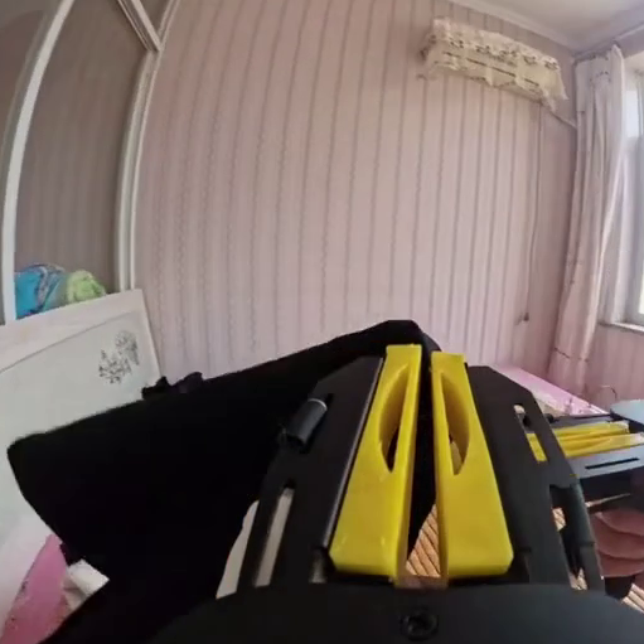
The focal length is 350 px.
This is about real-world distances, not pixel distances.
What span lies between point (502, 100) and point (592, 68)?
0.813 metres

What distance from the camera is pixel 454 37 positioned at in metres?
1.657

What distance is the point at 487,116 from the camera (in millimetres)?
1899

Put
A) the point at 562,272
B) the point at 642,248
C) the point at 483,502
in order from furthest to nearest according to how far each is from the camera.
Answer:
the point at 562,272 > the point at 642,248 > the point at 483,502

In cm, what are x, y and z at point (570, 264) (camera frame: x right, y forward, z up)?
(172.7, 206.7, 45.0)

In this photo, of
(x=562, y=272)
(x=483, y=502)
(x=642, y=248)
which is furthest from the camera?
(x=562, y=272)

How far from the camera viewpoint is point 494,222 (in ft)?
6.715

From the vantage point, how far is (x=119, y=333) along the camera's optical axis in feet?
5.204

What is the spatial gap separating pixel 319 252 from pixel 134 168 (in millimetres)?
1152

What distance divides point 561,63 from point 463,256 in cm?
175.8

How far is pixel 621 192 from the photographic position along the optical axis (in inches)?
66.08

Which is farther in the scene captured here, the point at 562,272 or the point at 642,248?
the point at 562,272

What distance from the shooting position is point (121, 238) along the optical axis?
1.800 m

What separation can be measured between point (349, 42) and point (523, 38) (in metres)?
1.272

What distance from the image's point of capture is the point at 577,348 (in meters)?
1.981

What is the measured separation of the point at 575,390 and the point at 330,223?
1.957 metres

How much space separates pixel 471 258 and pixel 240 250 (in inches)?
54.98

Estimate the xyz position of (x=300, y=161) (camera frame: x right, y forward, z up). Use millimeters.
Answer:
(-155, 1885, 872)

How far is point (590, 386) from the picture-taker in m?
1.940

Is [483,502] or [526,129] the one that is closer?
[483,502]

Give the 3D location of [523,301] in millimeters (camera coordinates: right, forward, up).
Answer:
(1385, 2181, 158)

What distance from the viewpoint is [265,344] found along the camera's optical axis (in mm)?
2049
